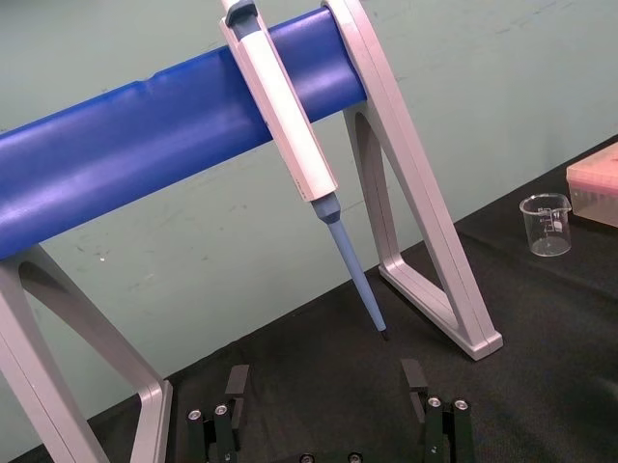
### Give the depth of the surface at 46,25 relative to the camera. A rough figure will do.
21 inches

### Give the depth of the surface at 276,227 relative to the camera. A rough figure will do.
27 inches

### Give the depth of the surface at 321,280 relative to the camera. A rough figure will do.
28 inches

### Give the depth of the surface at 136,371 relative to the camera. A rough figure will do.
14 inches

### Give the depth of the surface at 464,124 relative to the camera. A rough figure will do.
29 inches

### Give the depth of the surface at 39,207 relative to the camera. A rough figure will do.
10 inches

